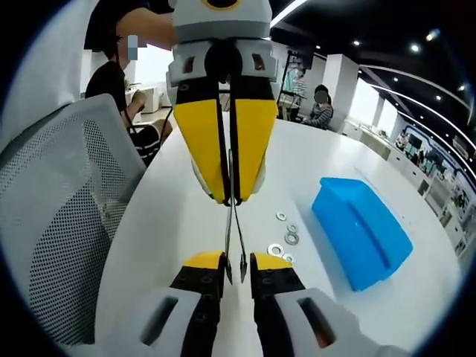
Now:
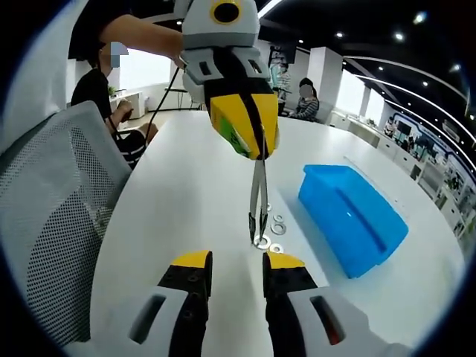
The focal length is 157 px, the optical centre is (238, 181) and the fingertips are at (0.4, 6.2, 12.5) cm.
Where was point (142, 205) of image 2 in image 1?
[156, 205]
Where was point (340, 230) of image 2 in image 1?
[349, 243]
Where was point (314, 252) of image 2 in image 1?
[323, 264]
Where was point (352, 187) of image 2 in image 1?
[362, 201]
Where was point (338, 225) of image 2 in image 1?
[347, 239]
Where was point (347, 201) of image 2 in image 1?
[357, 215]
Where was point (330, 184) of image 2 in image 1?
[342, 198]
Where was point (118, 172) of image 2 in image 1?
[132, 167]
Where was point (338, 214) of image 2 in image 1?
[348, 228]
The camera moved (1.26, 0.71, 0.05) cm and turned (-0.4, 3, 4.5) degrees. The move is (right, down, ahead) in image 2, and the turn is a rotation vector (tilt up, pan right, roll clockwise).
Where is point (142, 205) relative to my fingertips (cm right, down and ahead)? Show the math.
In image 1: (156, 205)
Lens distortion: too large to triangulate
Depth ≈ 18.1 cm
Right of the camera ≈ -12.9 cm
Down from the camera ≈ 3.2 cm
From the fingertips = (right, down, depth) - fingertips = (-12.9, 3.2, 18.1) - (0.4, 6.2, 12.5) = (-13.3, -3.0, 5.6) cm
Between the fingers? no
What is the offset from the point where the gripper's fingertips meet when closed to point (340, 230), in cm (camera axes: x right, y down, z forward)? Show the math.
In image 1: (349, 243)
Lens distortion: too large to triangulate
Depth ≈ 14.8 cm
Right of the camera ≈ 11.7 cm
Down from the camera ≈ 5.6 cm
From the fingertips = (right, down, depth) - fingertips = (11.7, 5.6, 14.8) - (0.4, 6.2, 12.5) = (11.3, -0.6, 2.3) cm
Between the fingers? no
